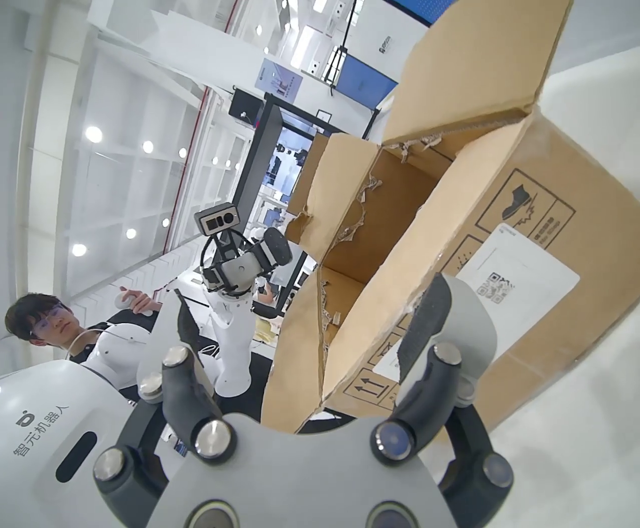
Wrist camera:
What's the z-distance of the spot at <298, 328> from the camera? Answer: Roughly 34.2 centimeters.
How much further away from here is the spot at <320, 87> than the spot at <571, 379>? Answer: Roughly 352.7 centimeters.
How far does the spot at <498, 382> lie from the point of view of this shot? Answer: Roughly 18.4 centimeters.
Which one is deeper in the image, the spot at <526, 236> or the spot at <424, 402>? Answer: The spot at <526, 236>.
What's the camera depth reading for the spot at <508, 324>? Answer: Roughly 15.9 centimeters.
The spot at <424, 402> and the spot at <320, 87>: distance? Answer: Roughly 458.4 centimeters.
